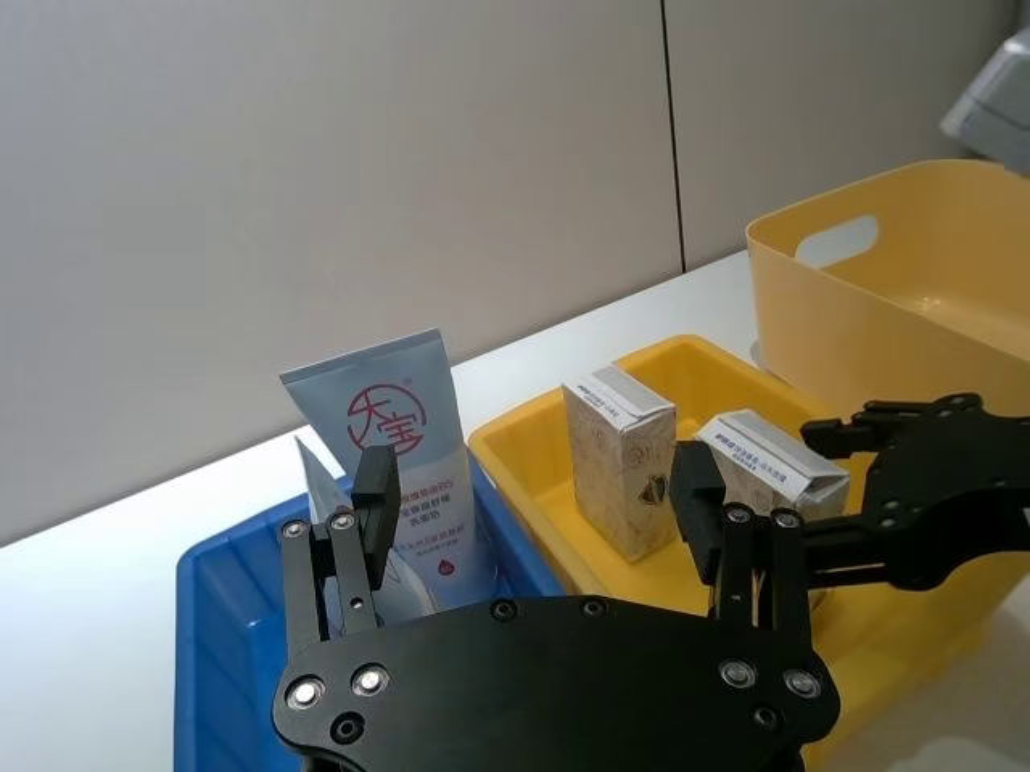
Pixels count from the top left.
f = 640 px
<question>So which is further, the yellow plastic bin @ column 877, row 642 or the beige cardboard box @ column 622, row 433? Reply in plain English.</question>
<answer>In this photo, of the yellow plastic bin @ column 877, row 642 and the beige cardboard box @ column 622, row 433, the more distant one is the beige cardboard box.</answer>
